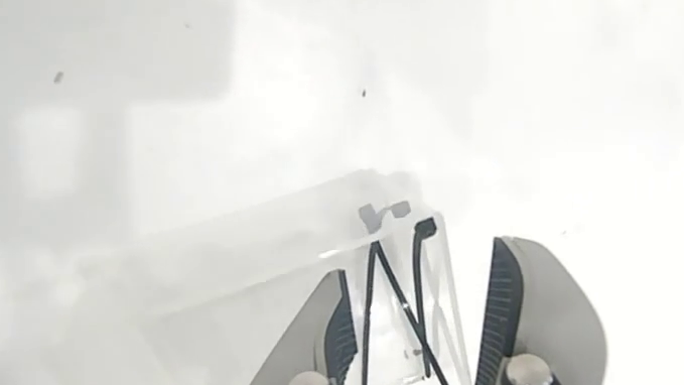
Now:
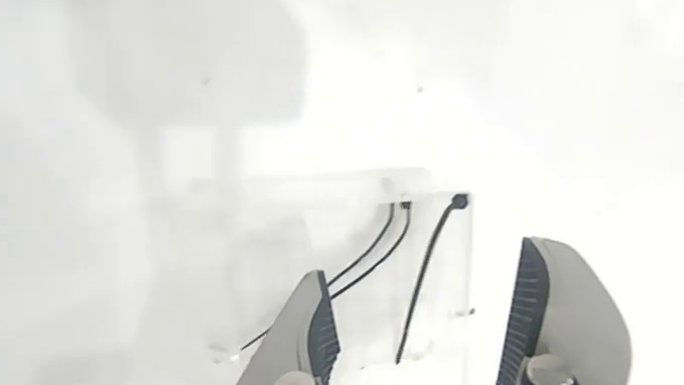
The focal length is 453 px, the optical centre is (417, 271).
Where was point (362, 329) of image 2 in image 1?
hidden
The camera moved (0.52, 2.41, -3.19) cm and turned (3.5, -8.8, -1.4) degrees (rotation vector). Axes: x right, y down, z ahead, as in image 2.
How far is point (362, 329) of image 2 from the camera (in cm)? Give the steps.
Same point in image 1: hidden, so can't triangulate
Depth by eye ~ 20.0 cm
